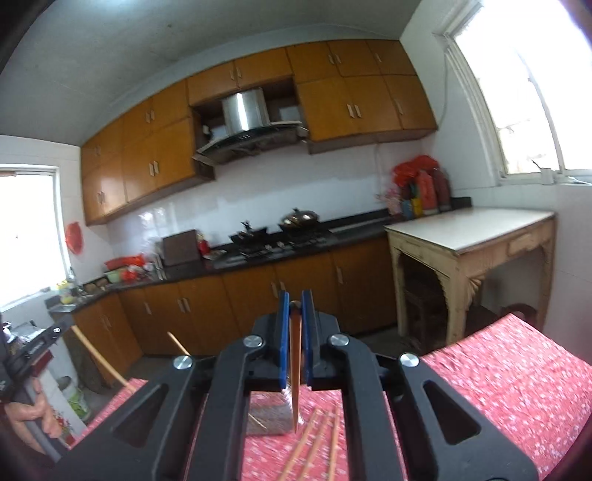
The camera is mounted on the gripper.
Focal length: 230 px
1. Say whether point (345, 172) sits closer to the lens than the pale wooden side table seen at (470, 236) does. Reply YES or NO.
NO.
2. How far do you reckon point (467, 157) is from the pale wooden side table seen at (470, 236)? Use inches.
40.1 inches
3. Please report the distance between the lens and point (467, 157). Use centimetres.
About 122.4 centimetres.
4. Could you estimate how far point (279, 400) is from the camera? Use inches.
That's 16.0 inches.
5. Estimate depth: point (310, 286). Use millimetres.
1463 millimetres.
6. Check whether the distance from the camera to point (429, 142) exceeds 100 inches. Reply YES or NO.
NO.
